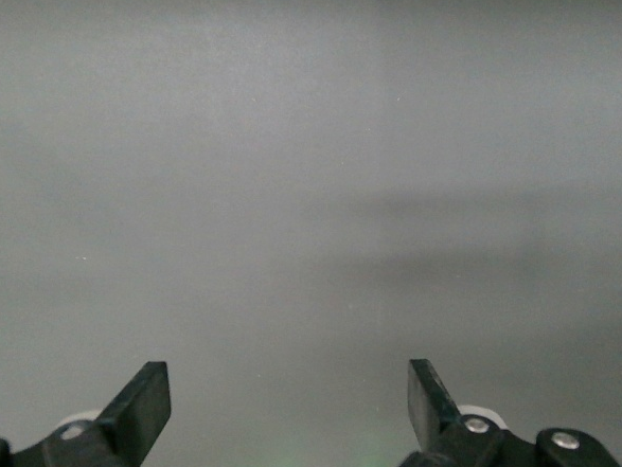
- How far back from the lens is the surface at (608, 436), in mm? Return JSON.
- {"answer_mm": 642}
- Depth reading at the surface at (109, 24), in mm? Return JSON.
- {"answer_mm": 503}
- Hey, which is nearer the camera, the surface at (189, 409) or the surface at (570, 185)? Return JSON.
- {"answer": "surface at (570, 185)"}
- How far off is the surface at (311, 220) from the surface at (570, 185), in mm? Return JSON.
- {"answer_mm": 347}
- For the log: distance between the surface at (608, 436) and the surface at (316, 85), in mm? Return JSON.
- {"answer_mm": 702}
